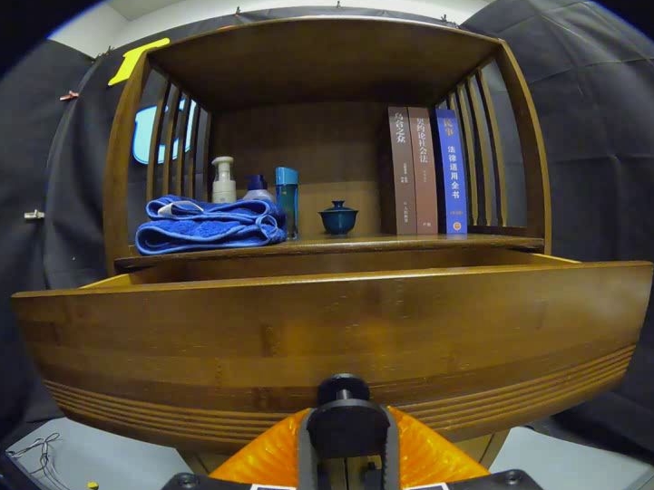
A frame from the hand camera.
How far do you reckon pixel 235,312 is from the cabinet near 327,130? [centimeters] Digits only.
61.3

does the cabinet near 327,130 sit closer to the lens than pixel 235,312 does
no

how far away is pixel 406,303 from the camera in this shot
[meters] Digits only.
0.126

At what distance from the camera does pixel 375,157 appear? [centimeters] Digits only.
63.7

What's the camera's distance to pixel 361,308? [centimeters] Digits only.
12.6

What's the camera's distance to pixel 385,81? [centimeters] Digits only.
52.3

